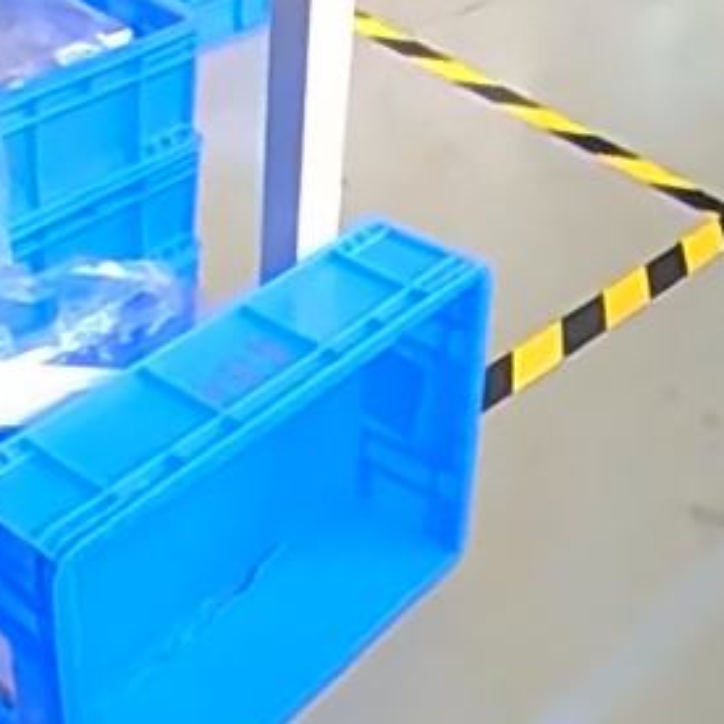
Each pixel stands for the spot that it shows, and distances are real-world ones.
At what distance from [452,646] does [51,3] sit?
0.58 m

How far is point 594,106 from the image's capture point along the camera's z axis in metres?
2.15

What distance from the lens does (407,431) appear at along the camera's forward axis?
1.18 m

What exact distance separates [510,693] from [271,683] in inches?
7.19

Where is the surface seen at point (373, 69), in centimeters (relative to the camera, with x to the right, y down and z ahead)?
(1.4, -36.9, 183.6)

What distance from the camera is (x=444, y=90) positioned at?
1.79 m

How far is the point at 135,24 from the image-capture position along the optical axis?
1.07m

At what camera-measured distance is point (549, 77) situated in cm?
209.5

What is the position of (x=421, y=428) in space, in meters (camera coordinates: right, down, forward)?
(0.047, 0.052, 1.170)

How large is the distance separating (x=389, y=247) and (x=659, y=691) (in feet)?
1.28

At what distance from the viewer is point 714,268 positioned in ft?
5.23

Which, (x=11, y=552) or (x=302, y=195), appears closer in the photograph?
(x=11, y=552)

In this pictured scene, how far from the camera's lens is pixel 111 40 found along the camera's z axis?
1050 millimetres

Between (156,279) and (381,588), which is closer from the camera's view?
(156,279)

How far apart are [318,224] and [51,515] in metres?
0.33

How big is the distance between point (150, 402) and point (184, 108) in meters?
0.26

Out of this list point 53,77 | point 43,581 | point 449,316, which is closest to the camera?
point 43,581

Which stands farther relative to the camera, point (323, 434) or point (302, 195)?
point (323, 434)

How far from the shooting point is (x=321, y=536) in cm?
123.6

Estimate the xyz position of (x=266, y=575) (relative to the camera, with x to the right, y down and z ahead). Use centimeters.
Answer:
(-7.4, 16.7, 119.6)

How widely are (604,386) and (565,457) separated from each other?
0.11 meters

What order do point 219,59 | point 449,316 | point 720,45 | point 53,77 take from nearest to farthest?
point 53,77, point 449,316, point 219,59, point 720,45

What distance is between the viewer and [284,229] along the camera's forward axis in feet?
3.40
